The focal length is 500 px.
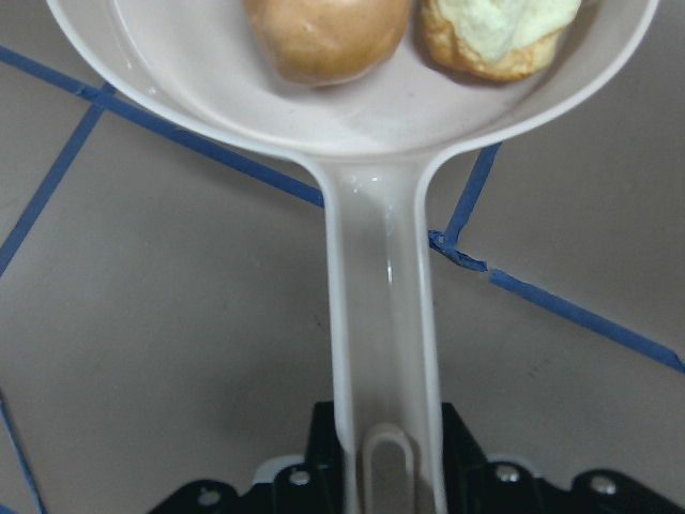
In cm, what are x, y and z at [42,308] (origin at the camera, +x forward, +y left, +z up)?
(29.2, 17.9, -2.9)

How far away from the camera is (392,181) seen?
0.147 meters

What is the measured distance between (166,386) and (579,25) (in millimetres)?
267

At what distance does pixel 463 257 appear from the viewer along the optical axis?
29.9 cm

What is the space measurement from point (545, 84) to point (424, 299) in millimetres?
113

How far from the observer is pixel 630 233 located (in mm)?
302

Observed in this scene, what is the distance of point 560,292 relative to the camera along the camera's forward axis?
294mm

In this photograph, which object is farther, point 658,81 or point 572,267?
point 658,81

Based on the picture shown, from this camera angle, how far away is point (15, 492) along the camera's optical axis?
27.0 centimetres

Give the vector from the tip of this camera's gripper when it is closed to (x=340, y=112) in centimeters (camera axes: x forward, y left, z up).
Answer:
(4.5, 1.4, 11.8)

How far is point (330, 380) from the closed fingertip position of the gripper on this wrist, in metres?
0.125

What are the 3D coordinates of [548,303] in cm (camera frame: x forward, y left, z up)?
(29.3, -12.0, -2.6)

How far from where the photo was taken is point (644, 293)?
29.4 cm

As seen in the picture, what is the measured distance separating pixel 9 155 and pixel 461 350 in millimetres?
305

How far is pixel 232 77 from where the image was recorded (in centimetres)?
20.2

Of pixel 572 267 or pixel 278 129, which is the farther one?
pixel 572 267

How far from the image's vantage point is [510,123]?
164 mm

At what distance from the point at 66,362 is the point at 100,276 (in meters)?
0.052

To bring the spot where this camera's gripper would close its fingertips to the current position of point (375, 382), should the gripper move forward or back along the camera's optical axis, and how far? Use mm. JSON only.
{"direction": "back", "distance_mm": 24}

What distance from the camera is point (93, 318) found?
0.291 m

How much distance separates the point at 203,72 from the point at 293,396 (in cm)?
17.6

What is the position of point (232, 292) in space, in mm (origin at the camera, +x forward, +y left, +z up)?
(294, 67, -20)

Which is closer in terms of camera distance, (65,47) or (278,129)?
(278,129)

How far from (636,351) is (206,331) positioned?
25.0 centimetres

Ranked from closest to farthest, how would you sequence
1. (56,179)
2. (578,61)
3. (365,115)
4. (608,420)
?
(578,61) → (365,115) → (608,420) → (56,179)

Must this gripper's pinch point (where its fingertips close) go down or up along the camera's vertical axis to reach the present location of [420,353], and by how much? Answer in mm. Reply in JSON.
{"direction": "up", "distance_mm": 31}

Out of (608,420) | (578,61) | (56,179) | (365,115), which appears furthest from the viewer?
(56,179)
